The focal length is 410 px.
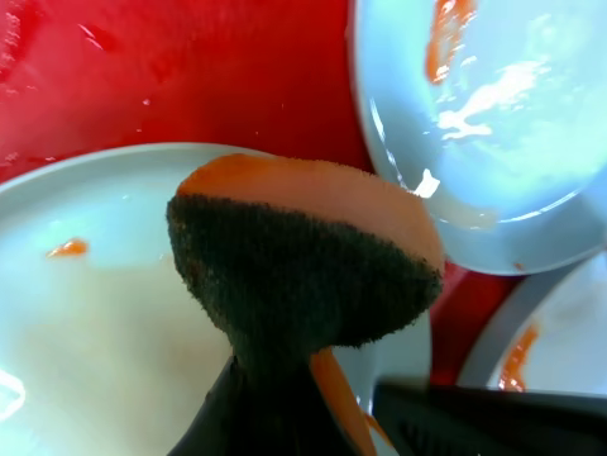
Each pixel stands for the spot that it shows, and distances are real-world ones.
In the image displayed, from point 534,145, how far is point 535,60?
0.033 m

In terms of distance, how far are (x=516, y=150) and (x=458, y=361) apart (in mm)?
100

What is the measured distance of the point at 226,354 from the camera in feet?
0.475

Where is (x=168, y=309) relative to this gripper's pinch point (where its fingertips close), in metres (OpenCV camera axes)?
(-0.035, -0.007, 0.037)

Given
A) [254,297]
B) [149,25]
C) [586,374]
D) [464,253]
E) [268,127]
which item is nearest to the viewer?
[254,297]

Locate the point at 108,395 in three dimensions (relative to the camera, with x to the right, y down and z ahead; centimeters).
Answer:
(-6.6, 5.6, 13.2)

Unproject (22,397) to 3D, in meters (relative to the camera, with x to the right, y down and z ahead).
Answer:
(-0.088, 0.053, 0.120)

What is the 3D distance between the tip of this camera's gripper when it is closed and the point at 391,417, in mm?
91

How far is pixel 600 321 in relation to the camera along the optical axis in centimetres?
23.3

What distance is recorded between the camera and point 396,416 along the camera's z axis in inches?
6.35

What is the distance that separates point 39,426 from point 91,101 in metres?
0.104

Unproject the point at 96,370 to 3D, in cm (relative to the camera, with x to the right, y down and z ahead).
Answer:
(-6.8, 4.6, 12.8)

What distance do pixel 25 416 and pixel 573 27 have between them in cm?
23.4

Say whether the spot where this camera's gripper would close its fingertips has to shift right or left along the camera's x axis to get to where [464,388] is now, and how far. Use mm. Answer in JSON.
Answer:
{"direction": "right", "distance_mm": 68}

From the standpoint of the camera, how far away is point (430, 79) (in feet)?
0.475

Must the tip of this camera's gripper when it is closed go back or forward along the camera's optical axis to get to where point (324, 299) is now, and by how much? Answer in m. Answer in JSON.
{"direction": "back", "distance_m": 0.021}

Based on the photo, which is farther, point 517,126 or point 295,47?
point 517,126

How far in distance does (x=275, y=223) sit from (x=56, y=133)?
75mm

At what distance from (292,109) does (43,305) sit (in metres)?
0.097

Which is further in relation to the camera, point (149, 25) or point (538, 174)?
point (538, 174)

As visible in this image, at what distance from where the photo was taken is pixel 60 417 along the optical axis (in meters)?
0.127

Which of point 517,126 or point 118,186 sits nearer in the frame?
point 118,186

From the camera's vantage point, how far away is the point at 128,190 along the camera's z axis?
0.116 meters

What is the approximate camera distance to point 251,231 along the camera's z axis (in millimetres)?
71

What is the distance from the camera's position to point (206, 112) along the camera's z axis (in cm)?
12.0

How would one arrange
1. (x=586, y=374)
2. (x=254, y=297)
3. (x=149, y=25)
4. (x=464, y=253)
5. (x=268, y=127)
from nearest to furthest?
(x=254, y=297)
(x=149, y=25)
(x=268, y=127)
(x=464, y=253)
(x=586, y=374)

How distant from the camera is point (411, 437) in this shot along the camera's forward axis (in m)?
0.158
